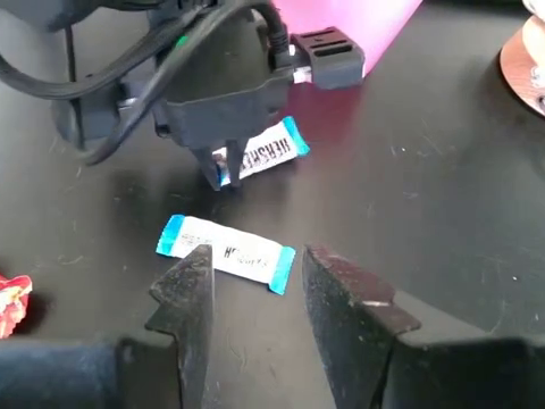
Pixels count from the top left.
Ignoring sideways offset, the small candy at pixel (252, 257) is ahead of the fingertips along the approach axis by 13 cm.
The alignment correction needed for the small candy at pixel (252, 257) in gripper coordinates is 1 cm to the right and 7 cm down.
